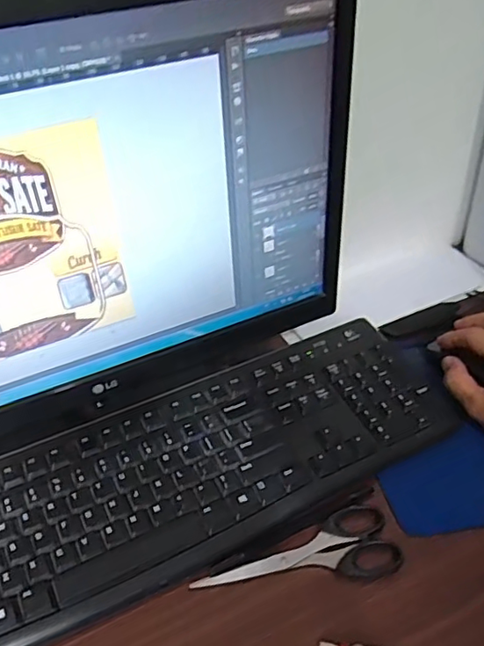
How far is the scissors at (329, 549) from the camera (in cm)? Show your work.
Edge pixels: (193, 582), (396, 572)
True size across the line of sight ≈ 15.1 cm
Apparent size = √((396 − 193)² + (582 − 572)²) = 203 px
Focal length ≈ 560 px
Depth = focal length × true size / apparent size = 560 × 15.1 / 203 = 41.7 cm
